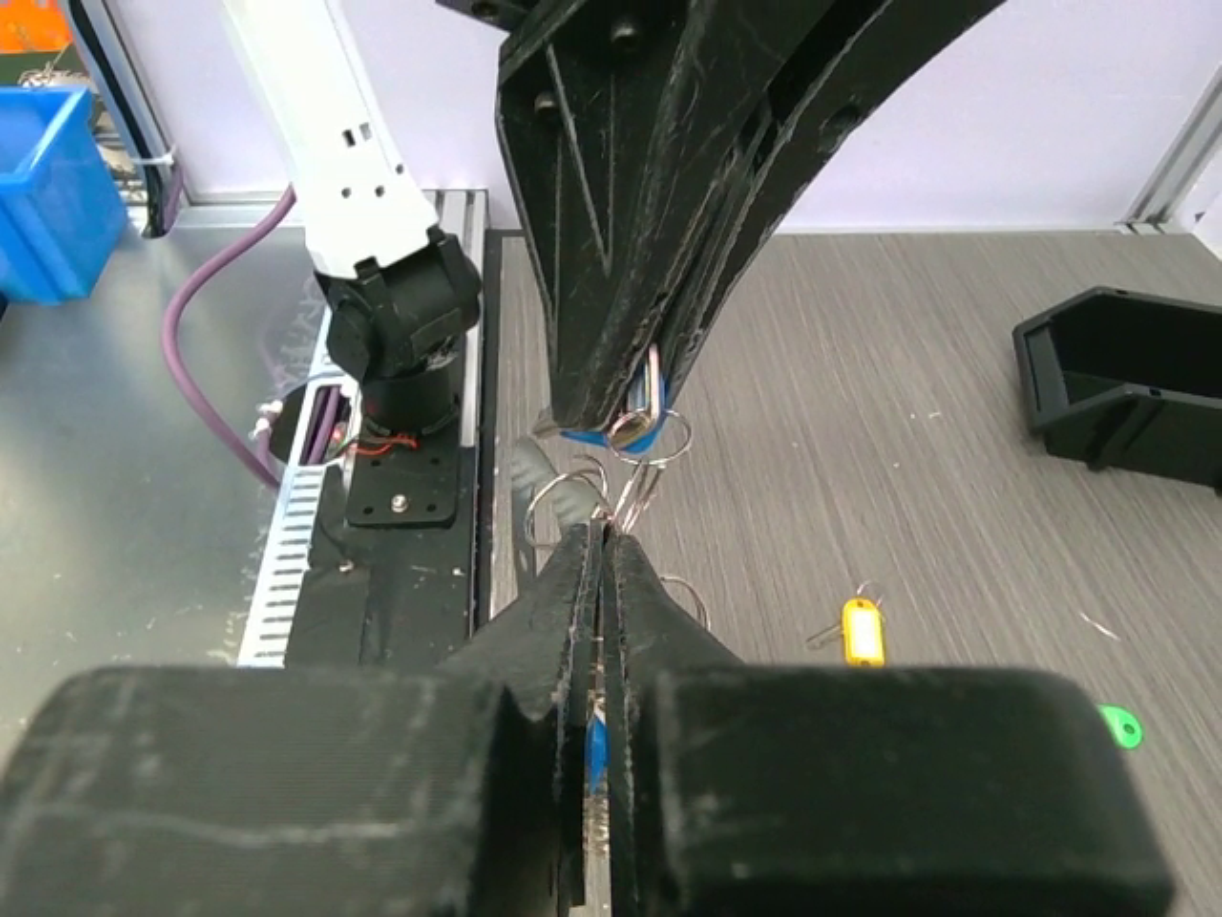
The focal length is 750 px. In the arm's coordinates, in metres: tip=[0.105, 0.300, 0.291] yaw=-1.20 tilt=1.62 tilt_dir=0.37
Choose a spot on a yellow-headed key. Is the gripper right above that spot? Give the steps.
Yellow-headed key: pixel (862, 631)
Where the gripper would land: (579, 890)
Error right in the image ≈ 0.162 m
Error up in the image ≈ 0.136 m
Image right, in the arm's axes = (cos(yaw), sin(yaw)) = (cos(-1.20), sin(-1.20)) = (0.362, -0.932)
Image up, in the arm's axes = (-sin(yaw), cos(yaw)) = (0.932, 0.362)
Move = error right × image right + error up × image up = 0.162 × (0.362, -0.932) + 0.136 × (0.932, 0.362) = (0.185, -0.102) m
New position = tip + move = (0.105, 0.300) + (0.185, -0.102) = (0.290, 0.198) m
Length of the move = √(0.185² + (-0.102)²) = 0.211 m
Lined up (within 0.02 m)? 0.211 ≥ 0.02, so no
